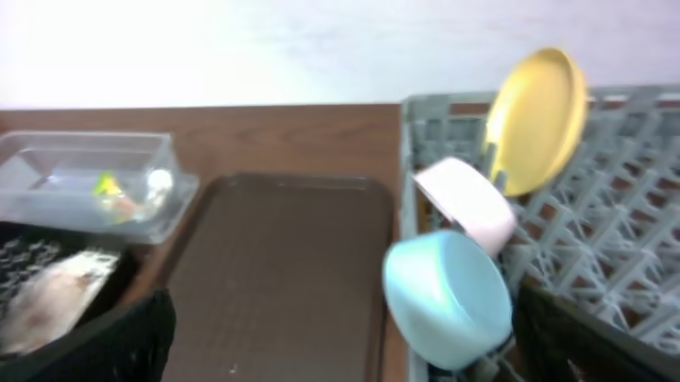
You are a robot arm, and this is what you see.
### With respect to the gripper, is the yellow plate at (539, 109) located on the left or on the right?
right

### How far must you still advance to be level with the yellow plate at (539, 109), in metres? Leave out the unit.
0.353

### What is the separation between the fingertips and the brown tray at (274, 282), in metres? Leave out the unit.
0.360

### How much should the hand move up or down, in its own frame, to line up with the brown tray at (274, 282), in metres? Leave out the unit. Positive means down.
0.218

